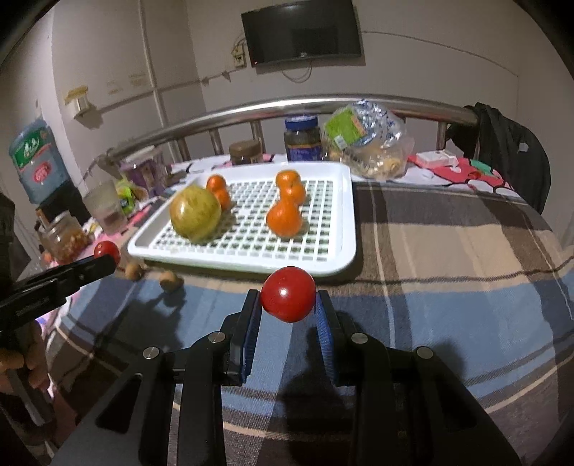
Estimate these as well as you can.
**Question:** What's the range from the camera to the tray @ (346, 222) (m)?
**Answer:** 0.244 m, roughly.

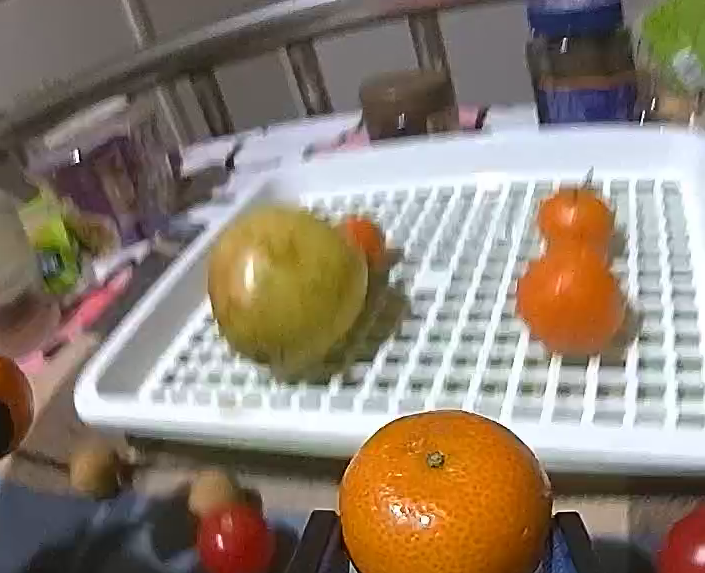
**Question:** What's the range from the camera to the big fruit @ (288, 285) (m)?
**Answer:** 0.250 m, roughly.

